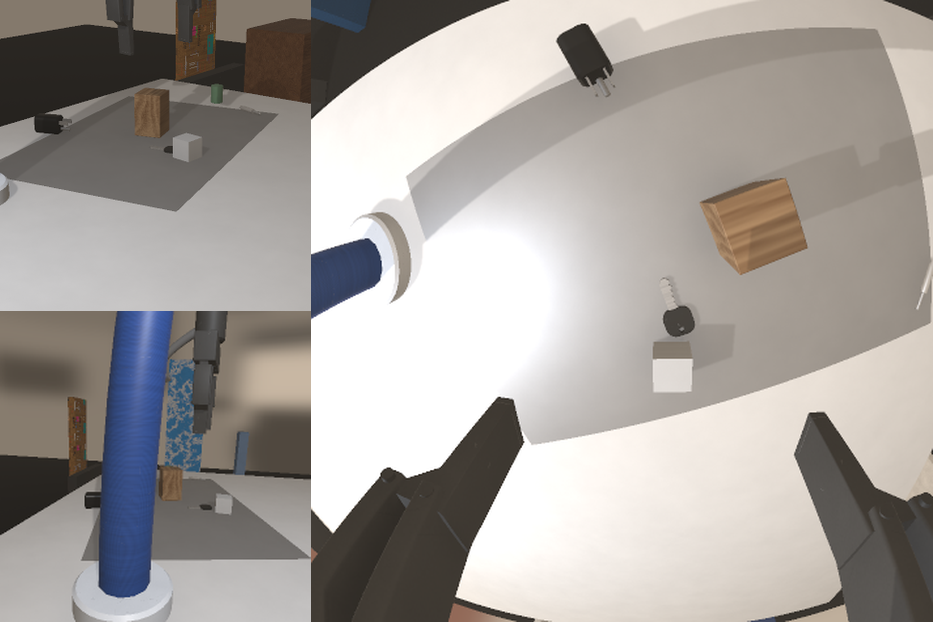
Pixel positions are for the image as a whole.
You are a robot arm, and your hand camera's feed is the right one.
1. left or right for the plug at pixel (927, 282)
right
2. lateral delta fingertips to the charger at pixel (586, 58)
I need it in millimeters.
50 mm left
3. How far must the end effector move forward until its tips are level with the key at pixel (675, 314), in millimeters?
144 mm
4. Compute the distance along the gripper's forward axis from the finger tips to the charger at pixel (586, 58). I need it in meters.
0.119 m
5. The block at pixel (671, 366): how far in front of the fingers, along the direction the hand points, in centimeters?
11.8 cm
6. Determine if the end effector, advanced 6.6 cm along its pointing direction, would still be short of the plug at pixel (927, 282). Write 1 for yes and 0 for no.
1
